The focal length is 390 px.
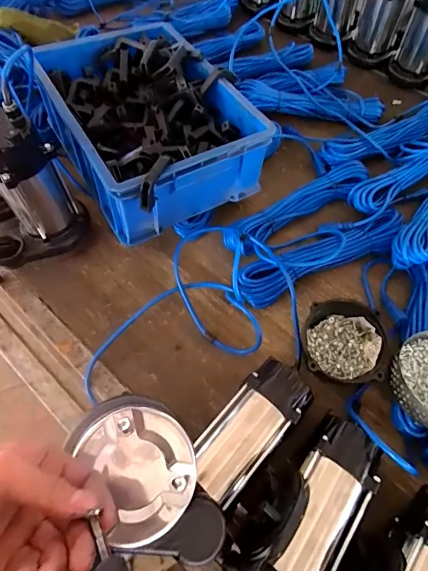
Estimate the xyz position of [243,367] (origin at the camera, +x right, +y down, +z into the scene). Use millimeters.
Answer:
(49, 132, 648)

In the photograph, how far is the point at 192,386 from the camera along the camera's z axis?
632 mm

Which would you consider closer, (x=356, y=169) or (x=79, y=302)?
(x=79, y=302)

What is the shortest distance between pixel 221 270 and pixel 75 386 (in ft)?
1.029

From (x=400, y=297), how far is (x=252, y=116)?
0.419m

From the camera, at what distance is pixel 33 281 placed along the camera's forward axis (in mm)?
728

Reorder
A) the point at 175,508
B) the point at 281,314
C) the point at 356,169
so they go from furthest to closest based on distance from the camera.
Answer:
the point at 356,169 > the point at 281,314 > the point at 175,508

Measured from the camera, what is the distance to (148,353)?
25.28 inches

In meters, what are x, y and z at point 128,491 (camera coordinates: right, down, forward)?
(-0.069, 0.167, 0.331)

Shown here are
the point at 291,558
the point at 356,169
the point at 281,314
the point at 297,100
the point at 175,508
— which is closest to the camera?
the point at 175,508

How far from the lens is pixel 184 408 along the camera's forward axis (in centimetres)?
61.9

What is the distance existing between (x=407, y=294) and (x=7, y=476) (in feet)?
2.177

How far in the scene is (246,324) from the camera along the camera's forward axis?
26.49 inches

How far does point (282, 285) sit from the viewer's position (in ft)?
2.207

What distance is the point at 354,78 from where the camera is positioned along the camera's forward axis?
3.583ft

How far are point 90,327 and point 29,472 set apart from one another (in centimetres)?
44.4

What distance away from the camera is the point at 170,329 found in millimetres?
671

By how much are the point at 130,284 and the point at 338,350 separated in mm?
376

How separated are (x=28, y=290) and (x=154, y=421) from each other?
473 mm

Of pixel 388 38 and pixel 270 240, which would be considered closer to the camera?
pixel 270 240

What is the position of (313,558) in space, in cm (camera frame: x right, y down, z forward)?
(11.2, 30.6, 45.7)

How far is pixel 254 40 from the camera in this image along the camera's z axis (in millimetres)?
1073

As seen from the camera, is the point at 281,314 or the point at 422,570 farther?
the point at 281,314
